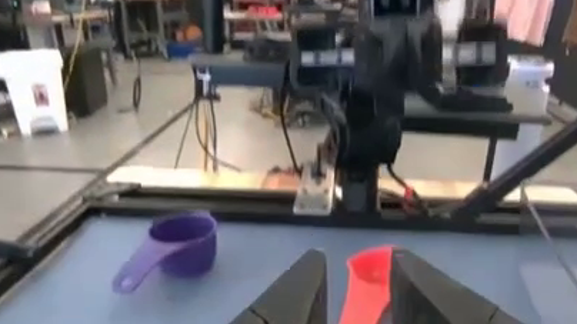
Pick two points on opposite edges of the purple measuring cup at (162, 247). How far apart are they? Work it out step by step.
Actual size ≈ 6.2 cm
Endpoints: (156, 220), (169, 273)
Size in the image = sqrt((169 - 156)^2 + (273 - 220)^2) = 55 px
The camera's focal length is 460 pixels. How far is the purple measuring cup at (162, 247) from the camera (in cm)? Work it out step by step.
Depth = focal length * actual size / size in the image = 460 * 6.2 / 55 = 51.9 cm
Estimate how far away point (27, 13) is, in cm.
408.4
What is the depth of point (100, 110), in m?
4.485
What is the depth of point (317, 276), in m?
0.089
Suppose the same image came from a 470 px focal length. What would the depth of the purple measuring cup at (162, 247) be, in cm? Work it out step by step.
Depth = focal length * actual size / size in the image = 470 * 6.2 / 55 = 53.0 cm
